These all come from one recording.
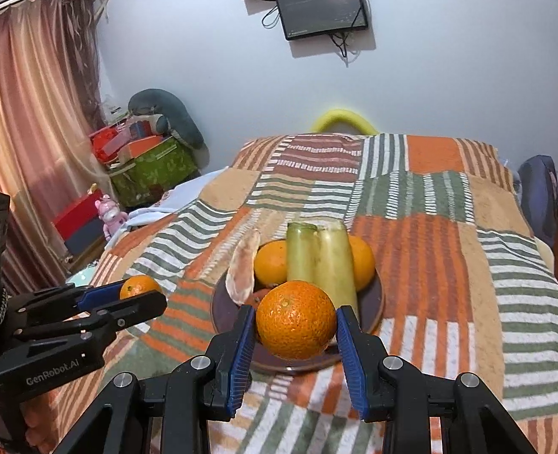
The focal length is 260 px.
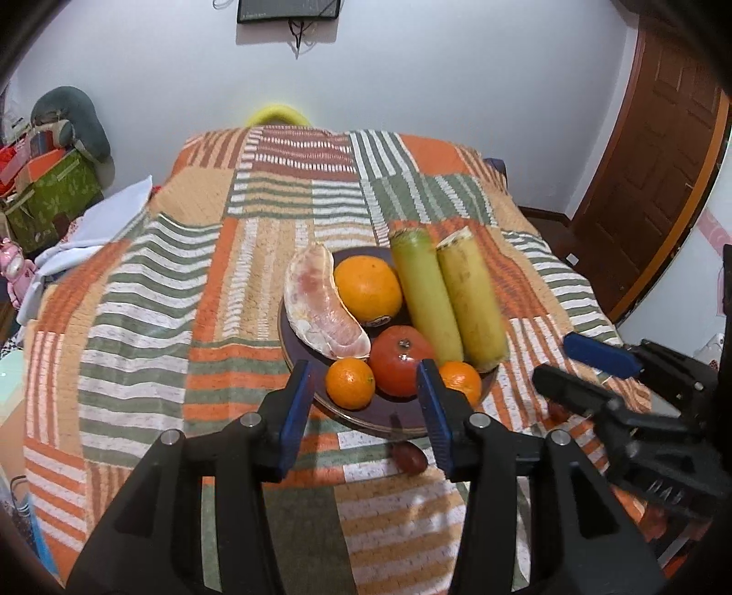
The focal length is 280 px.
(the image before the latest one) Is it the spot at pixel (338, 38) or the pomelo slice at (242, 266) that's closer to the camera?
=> the pomelo slice at (242, 266)
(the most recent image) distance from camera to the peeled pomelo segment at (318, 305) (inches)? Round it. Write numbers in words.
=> eight inches
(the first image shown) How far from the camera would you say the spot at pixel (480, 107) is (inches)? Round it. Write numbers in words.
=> thirty-five inches
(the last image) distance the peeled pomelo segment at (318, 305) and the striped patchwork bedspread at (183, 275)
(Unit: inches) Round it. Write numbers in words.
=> six inches
